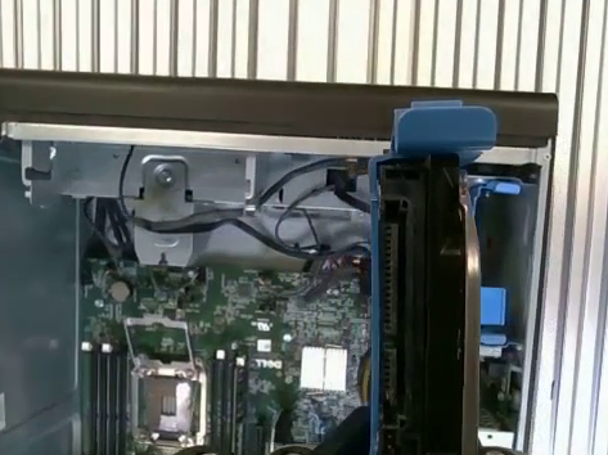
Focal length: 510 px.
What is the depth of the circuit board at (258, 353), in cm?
51.2
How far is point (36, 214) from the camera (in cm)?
43.0
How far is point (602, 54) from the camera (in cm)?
47.5
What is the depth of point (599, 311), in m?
0.493
